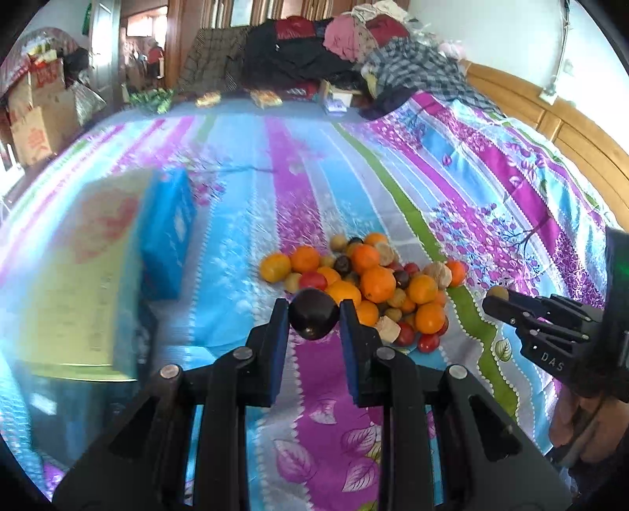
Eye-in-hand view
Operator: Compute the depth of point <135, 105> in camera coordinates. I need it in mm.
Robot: 649 mm
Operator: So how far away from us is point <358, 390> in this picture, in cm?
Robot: 6.4 cm
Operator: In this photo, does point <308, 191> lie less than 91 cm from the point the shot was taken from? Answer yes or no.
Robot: yes
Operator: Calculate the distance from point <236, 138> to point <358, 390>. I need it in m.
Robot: 0.673 m
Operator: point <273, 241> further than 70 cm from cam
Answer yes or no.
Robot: no
